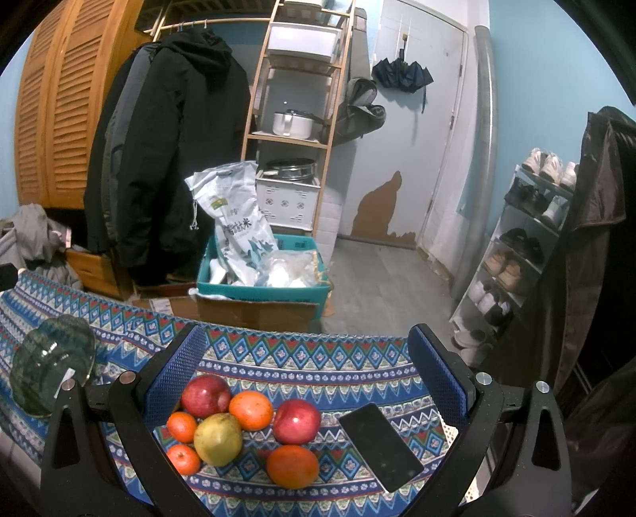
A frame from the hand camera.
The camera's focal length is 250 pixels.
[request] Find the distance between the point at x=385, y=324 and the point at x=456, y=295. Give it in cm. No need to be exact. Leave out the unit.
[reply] 62
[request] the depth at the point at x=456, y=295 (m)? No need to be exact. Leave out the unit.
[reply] 1.32
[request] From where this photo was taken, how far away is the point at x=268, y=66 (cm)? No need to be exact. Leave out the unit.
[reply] 80
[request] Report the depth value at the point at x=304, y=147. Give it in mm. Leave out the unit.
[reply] 1010
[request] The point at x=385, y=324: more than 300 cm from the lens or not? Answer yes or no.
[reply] no
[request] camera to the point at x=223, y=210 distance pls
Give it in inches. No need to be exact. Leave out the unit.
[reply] 24
